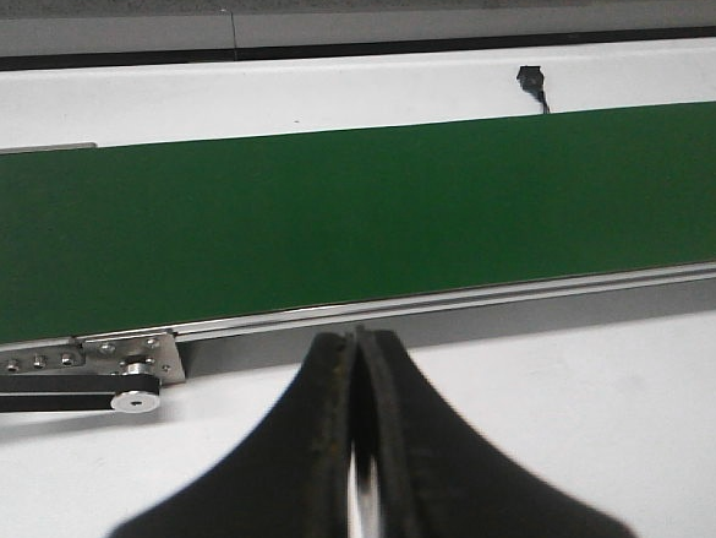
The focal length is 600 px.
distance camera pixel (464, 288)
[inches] 14.7 in.
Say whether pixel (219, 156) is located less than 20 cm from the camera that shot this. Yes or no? No.
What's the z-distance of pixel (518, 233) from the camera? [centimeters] 39.9 cm.
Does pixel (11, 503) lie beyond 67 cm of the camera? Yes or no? No.
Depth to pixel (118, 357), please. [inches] 13.9 in.
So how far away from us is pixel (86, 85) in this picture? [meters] 0.549 m.
